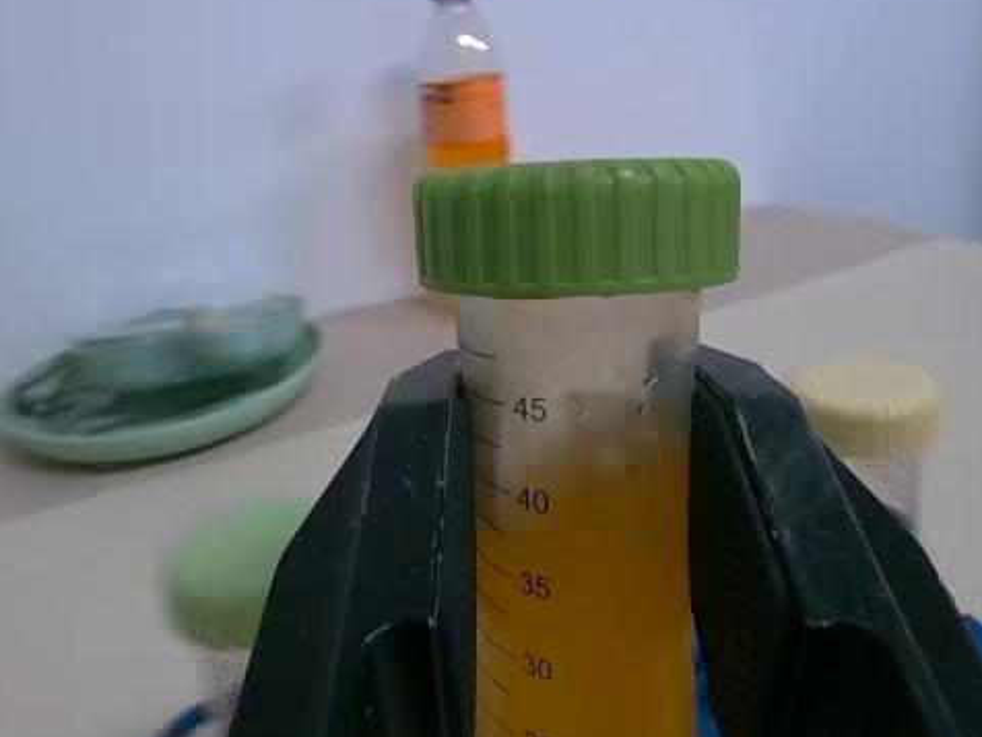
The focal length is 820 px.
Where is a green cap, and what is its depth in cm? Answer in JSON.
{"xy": [576, 228], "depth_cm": 7.3}
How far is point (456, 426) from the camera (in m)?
0.081
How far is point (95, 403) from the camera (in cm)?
48.7
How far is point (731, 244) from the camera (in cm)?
8.1
